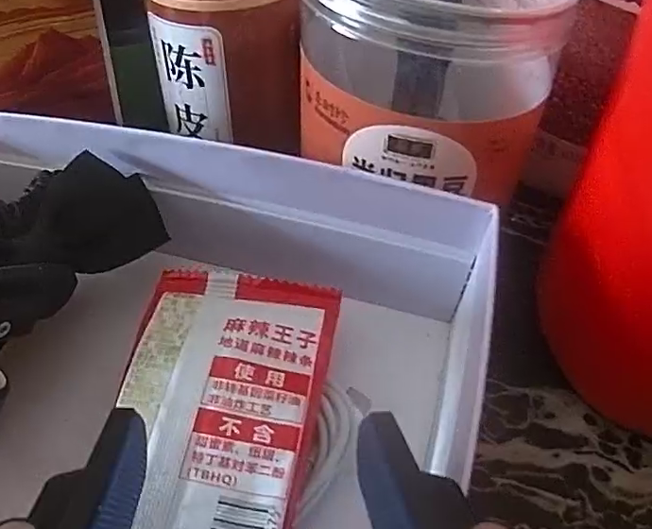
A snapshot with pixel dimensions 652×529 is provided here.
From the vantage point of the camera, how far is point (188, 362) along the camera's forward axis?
0.160 m

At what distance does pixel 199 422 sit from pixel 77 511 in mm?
69

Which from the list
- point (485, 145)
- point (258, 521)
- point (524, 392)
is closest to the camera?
point (258, 521)

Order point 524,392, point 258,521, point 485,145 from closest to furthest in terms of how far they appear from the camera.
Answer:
point 258,521 < point 485,145 < point 524,392

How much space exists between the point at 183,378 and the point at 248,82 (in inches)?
3.93

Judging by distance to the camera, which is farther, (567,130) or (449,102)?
(567,130)

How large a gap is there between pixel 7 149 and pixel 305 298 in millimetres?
124

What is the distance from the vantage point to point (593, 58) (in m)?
0.179

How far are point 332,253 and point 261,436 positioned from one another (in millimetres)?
66

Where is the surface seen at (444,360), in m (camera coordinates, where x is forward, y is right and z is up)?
(0.186, 0.039, -0.031)

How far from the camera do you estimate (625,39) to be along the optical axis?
16.7 cm

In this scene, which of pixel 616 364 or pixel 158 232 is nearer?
pixel 616 364

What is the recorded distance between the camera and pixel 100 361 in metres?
0.181

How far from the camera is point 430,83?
0.483ft

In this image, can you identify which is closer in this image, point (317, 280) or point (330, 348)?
point (330, 348)

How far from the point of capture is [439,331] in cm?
19.3

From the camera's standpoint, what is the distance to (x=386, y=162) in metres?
0.169

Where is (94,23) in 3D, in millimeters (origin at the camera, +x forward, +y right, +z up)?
(181, -80, 86)

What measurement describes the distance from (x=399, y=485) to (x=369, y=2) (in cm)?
11.3

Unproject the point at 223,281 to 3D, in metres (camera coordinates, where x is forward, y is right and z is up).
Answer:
(0.183, -0.033, -0.005)

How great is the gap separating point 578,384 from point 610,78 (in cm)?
10.6

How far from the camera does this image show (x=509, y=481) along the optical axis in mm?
168

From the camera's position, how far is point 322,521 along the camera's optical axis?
0.153 m
